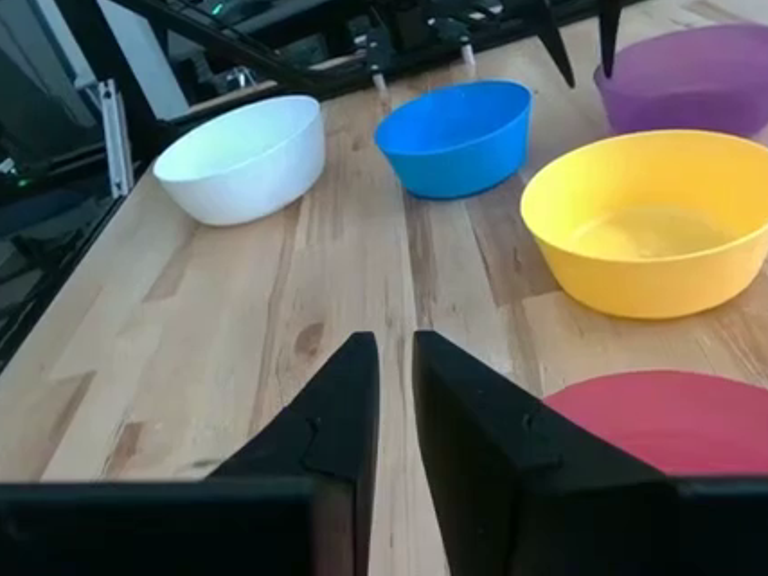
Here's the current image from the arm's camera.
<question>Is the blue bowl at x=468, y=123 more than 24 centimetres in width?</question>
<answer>no</answer>
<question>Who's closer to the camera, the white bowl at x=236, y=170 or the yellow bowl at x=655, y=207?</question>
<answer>yellow bowl</answer>
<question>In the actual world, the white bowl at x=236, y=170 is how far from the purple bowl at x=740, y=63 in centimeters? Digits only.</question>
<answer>37.8</answer>
